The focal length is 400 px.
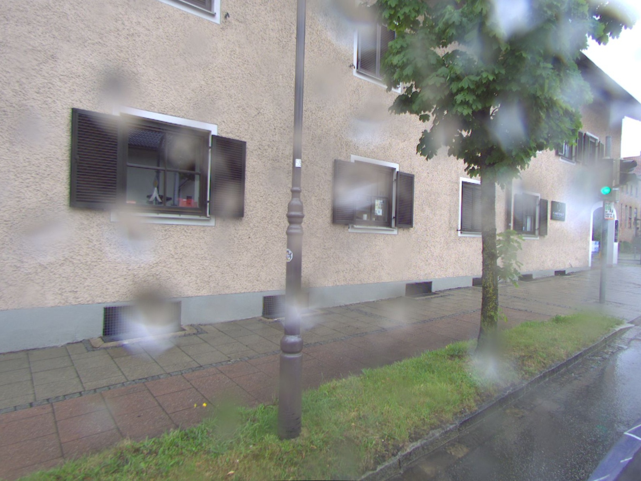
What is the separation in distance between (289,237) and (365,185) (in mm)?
7057

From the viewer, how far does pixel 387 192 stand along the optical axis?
8.56 meters

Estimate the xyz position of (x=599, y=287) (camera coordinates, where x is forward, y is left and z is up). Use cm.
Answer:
(1074, -748, -121)

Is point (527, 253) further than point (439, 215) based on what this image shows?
Yes

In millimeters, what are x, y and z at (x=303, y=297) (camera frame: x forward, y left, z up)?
(7208, 315, -996)

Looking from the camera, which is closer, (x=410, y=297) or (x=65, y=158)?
(x=65, y=158)

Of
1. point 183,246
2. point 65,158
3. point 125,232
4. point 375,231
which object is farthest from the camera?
point 375,231

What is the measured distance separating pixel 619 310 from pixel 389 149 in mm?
5407

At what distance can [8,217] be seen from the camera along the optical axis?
4.38 m

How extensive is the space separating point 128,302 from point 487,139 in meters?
4.72

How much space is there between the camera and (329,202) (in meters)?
7.23

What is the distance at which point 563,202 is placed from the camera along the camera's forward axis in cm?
1383

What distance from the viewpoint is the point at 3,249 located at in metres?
4.36

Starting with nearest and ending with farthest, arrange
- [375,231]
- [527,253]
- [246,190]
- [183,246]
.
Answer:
[183,246], [246,190], [375,231], [527,253]

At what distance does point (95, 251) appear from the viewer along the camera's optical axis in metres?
4.92

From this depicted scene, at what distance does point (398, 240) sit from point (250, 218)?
11.8ft

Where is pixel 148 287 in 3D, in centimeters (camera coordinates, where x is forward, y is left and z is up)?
(532, 231, -60)

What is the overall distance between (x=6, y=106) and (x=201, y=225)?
2532 millimetres

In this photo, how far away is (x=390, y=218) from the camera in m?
8.39

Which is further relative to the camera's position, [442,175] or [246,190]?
[442,175]

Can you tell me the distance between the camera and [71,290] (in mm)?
4764

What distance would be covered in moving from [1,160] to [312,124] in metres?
3.82

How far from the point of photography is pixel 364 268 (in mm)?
7876
